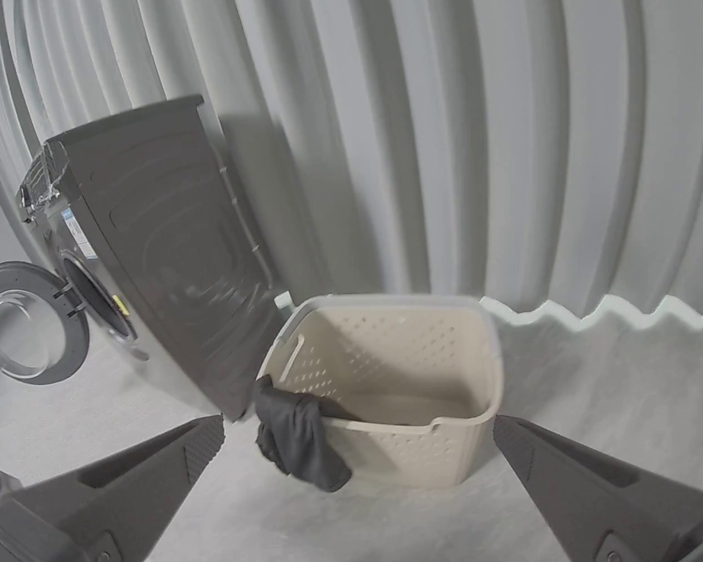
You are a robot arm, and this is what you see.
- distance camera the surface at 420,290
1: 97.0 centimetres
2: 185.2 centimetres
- 1
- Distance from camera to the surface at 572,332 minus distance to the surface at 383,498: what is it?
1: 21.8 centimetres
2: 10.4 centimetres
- 1
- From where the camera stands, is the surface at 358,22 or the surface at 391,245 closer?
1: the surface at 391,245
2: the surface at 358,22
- 2
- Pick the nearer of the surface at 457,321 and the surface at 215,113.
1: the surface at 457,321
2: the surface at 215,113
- 1
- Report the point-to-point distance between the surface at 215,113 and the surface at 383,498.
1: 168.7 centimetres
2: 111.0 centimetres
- 2
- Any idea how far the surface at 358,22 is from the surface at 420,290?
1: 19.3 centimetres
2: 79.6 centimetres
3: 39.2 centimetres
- 2
